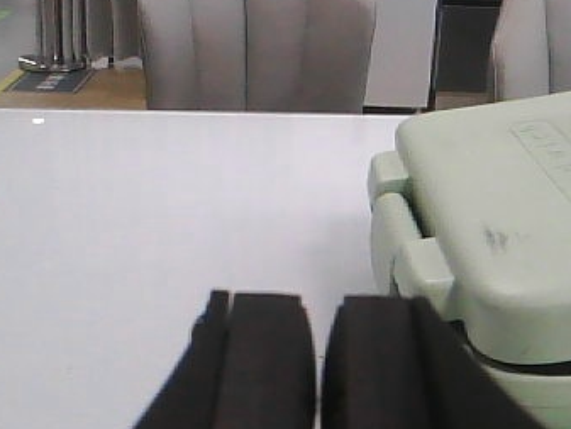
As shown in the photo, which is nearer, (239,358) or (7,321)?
(239,358)

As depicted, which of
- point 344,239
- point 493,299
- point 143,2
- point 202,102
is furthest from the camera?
point 202,102

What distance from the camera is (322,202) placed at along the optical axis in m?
0.69

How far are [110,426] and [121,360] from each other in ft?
0.19

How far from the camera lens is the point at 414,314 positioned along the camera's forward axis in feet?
0.36

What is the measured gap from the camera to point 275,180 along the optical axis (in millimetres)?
732

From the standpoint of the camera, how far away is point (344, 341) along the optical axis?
10.5cm

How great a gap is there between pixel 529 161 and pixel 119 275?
275 mm

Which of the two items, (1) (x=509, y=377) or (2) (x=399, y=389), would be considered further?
(1) (x=509, y=377)

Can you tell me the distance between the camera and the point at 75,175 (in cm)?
72.7

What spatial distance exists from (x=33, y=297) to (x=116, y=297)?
5.0 centimetres

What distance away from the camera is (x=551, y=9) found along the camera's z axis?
1350 millimetres

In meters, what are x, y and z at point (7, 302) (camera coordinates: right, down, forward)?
(-0.170, 0.053, 0.530)

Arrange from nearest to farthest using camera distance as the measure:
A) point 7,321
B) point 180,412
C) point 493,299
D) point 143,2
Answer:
point 180,412 → point 493,299 → point 7,321 → point 143,2

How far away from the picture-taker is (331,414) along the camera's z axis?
0.10 m

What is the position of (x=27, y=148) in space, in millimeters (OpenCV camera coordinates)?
(-238, -62, 787)

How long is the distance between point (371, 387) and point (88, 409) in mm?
362

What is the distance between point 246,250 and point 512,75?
83.1 centimetres

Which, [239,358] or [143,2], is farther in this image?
[143,2]

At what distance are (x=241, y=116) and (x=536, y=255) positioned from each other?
1.842ft

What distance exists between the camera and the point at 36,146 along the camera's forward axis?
0.79m

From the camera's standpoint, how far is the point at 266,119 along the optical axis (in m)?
0.89

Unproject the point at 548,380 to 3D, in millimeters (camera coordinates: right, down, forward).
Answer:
(115, 72, 365)
